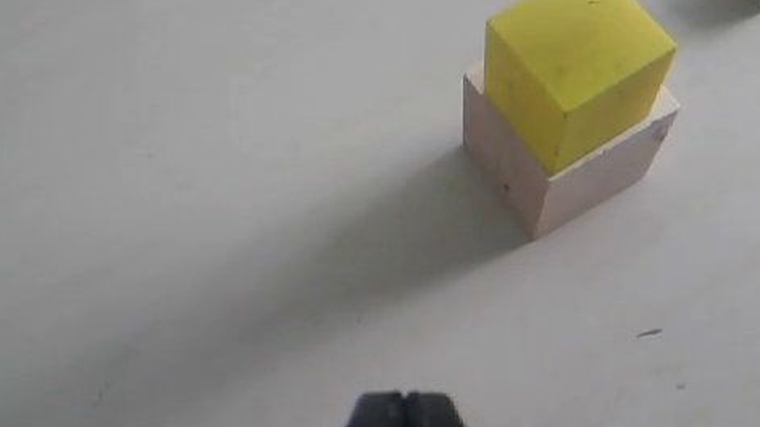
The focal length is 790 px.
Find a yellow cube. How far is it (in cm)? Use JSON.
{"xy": [576, 55], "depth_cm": 34.8}
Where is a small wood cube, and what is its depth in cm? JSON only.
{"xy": [544, 200], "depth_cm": 41.4}
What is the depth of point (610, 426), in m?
0.422
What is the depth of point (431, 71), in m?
0.509
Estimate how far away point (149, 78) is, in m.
0.519
